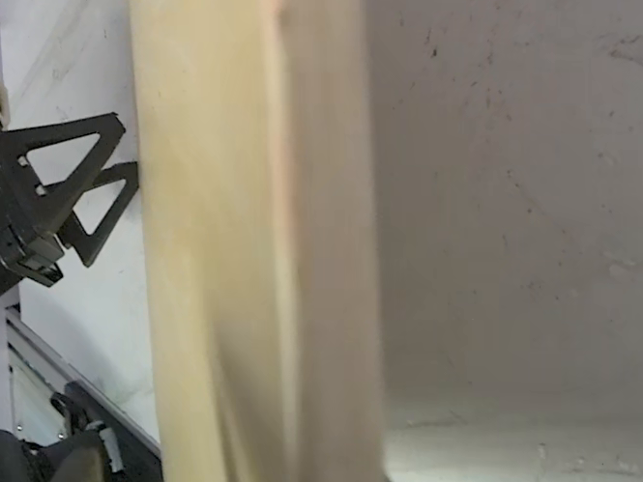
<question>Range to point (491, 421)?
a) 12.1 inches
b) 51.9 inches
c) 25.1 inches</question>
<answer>a</answer>
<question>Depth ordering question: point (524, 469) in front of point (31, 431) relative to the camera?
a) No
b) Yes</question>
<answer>b</answer>
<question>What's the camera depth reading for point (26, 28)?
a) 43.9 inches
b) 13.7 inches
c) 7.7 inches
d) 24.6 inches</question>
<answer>d</answer>
